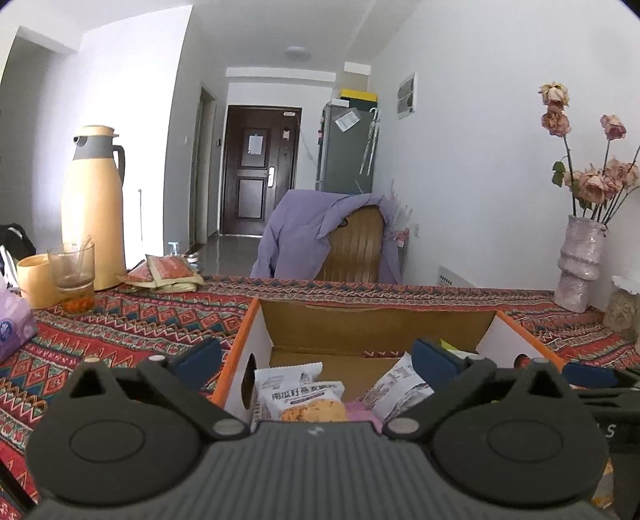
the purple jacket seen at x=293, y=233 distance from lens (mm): 1161
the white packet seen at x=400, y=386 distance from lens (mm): 249
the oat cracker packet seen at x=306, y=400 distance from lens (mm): 198
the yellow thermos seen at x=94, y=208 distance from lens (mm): 422
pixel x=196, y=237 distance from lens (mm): 3768
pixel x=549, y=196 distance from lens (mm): 782
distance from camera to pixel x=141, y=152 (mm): 2220
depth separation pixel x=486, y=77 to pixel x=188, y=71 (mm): 1283
